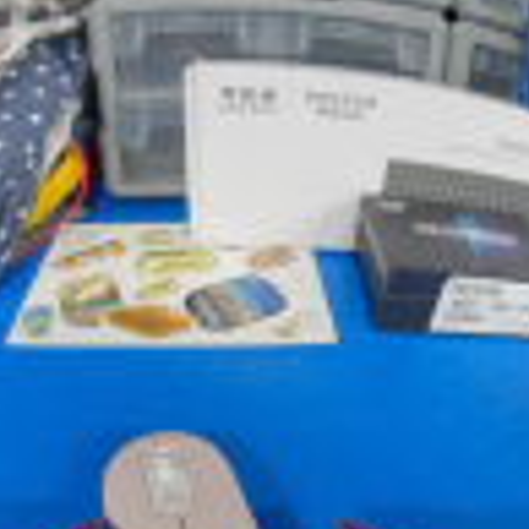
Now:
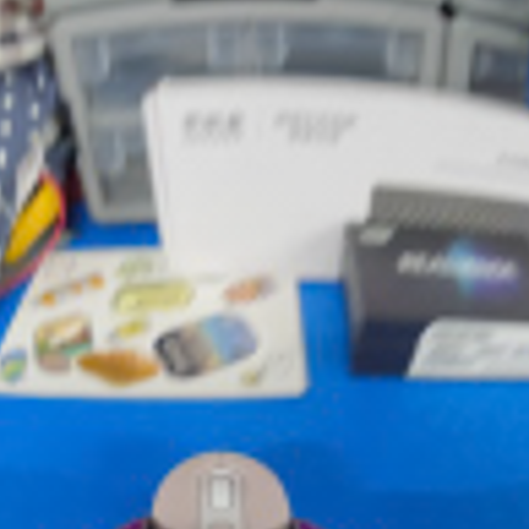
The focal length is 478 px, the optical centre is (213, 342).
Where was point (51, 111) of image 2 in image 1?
[80, 86]
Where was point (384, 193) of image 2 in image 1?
[398, 168]
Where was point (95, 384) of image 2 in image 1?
[127, 336]
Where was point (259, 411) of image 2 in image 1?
[293, 359]
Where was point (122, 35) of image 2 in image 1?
[158, 16]
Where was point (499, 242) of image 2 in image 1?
[499, 217]
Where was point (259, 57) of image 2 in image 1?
[283, 46]
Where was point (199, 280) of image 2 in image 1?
[220, 249]
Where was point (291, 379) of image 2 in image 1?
[322, 331]
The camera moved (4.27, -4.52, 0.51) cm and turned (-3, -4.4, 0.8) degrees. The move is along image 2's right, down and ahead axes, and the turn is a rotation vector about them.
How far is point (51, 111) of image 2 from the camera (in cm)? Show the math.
In image 1: (80, 86)
Lens distortion: too large to triangulate
Depth by eye ≈ 33.5 cm
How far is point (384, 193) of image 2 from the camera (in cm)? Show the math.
In image 1: (398, 168)
Lens distortion: too large to triangulate
Depth by eye ≈ 29.0 cm
